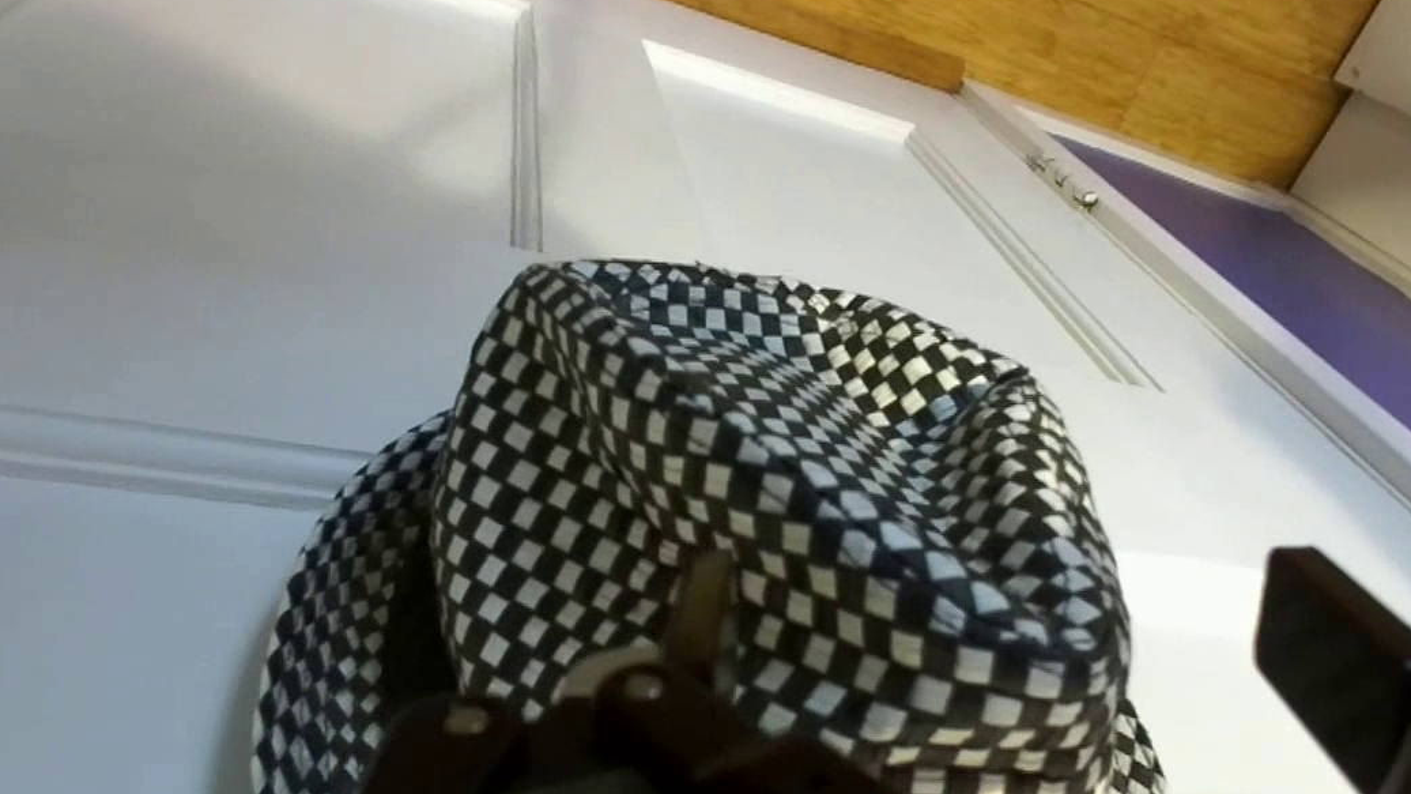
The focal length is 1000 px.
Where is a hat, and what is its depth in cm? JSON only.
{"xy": [704, 406], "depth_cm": 18.2}
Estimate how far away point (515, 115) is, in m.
0.67
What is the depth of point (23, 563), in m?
0.27
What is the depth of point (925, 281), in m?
0.68
